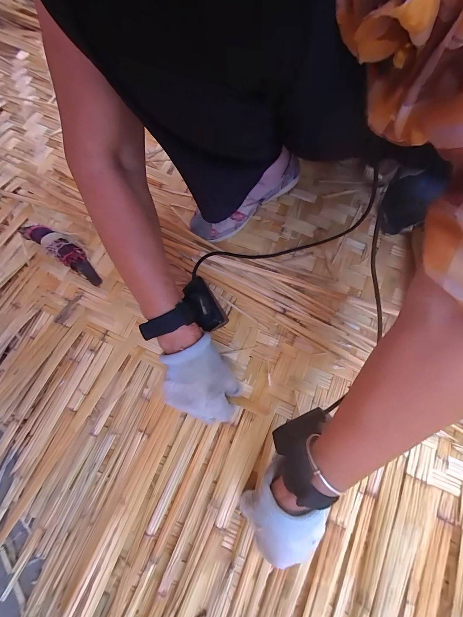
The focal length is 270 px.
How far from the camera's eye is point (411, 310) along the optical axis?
0.205 metres

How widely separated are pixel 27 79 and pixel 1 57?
8.9 cm

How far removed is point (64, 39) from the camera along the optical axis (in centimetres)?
19.8

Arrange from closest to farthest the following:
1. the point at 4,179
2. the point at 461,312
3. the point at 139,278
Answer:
1. the point at 461,312
2. the point at 139,278
3. the point at 4,179

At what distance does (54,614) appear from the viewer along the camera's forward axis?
12.41 inches

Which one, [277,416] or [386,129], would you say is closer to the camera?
[386,129]

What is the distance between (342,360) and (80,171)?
1.345 feet

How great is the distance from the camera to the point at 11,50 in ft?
1.913

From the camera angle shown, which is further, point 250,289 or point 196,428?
point 250,289

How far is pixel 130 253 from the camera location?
0.289 meters

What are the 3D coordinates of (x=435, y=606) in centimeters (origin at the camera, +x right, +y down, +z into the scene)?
(24.2, 35.5, 31.6)

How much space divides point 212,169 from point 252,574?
475mm

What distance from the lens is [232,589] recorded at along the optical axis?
32.5cm

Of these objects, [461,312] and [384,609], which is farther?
[384,609]

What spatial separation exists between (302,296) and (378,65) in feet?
0.904

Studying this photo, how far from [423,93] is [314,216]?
1.023ft

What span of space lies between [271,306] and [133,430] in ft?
0.886

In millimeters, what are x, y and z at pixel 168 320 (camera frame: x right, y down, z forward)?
(-76, 14, 319)

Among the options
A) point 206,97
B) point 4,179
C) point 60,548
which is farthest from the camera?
point 4,179

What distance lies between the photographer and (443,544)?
1.095 feet

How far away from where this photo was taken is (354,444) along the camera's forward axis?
217 mm

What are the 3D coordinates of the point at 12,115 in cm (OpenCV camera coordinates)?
(-44.2, -39.0, 53.7)

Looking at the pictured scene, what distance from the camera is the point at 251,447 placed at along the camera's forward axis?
1.191 feet
